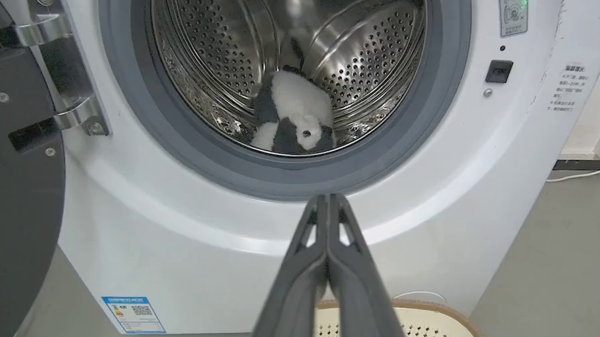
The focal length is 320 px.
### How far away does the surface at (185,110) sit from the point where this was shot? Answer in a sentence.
From where the picture was taken, the surface at (185,110) is about 413 mm away.

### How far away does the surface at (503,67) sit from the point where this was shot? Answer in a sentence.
From where the picture was taken, the surface at (503,67) is about 300 mm away.

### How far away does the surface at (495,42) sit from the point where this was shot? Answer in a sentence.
From where the picture was taken, the surface at (495,42) is about 289 mm away.

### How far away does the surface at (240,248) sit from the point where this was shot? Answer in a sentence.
From where the picture was taken, the surface at (240,248) is about 428 mm away.

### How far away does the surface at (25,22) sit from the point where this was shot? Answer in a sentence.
From where the picture was taken, the surface at (25,22) is about 290 mm away.

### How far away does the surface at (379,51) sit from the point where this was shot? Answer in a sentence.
From where the picture was taken, the surface at (379,51) is about 679 mm away.

